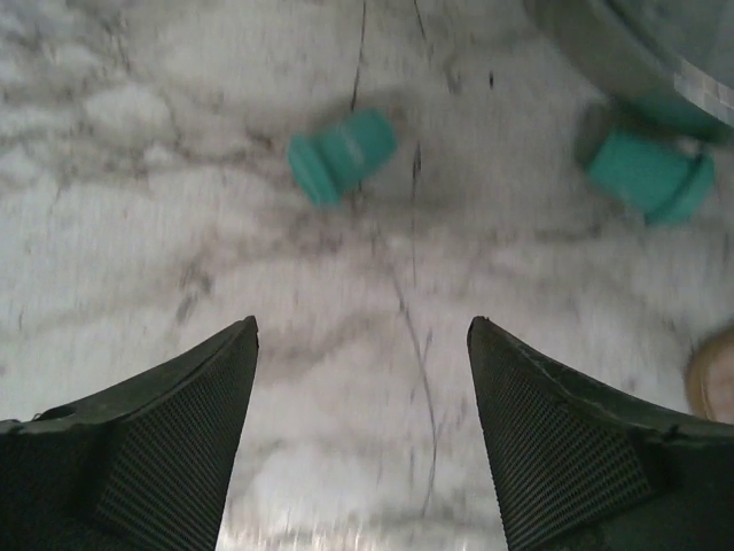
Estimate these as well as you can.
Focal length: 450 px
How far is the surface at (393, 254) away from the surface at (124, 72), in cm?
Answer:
~16.1 centimeters.
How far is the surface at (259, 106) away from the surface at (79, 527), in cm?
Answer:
~19.7 centimeters.
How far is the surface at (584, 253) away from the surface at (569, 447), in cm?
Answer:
~16.1 centimeters.
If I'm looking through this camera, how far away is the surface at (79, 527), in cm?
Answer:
~6.2 centimeters.
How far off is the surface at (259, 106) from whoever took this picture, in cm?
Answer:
~21.9 centimeters.
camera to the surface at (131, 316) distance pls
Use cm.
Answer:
~22.6 centimeters.
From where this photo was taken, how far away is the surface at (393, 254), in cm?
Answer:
~22.0 centimeters.
